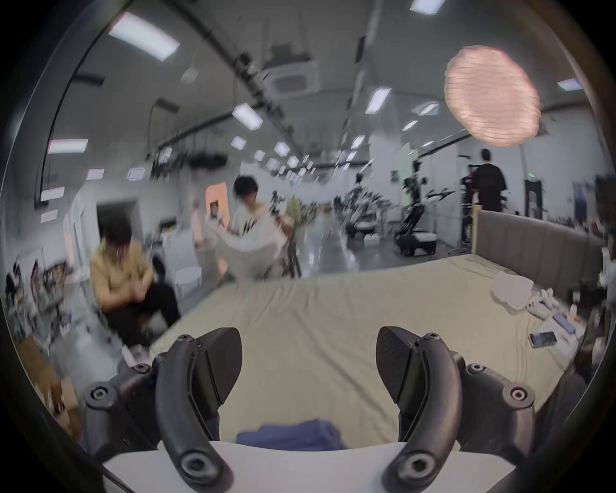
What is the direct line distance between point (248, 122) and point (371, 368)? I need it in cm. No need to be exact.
Approx. 546 centimeters
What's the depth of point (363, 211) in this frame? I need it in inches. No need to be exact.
Approx. 169 inches
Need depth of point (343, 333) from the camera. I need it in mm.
Approx. 629 millimeters
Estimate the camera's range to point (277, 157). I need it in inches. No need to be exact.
Approx. 276 inches
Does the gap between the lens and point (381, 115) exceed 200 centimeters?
Yes
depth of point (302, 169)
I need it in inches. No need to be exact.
Approx. 287 inches
